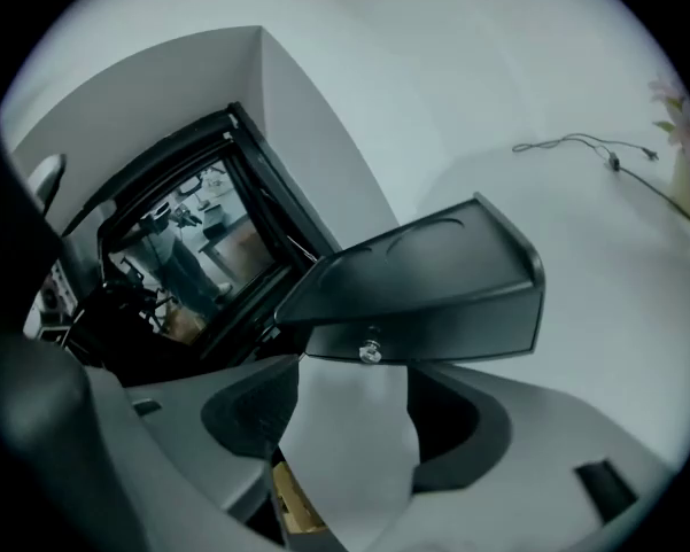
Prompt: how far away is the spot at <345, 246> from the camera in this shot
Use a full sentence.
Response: The camera is separated from the spot at <345, 246> by 0.580 meters.

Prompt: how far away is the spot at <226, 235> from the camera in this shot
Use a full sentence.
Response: The camera is separated from the spot at <226, 235> by 0.998 meters.

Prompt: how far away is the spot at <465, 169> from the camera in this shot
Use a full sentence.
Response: The camera is separated from the spot at <465, 169> by 0.453 meters.

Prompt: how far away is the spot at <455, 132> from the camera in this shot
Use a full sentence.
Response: The camera is separated from the spot at <455, 132> by 0.508 meters.

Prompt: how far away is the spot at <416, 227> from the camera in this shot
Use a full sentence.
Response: The camera is separated from the spot at <416, 227> by 0.180 meters.

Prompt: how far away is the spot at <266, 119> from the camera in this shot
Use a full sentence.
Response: The camera is separated from the spot at <266, 119> by 0.365 meters.

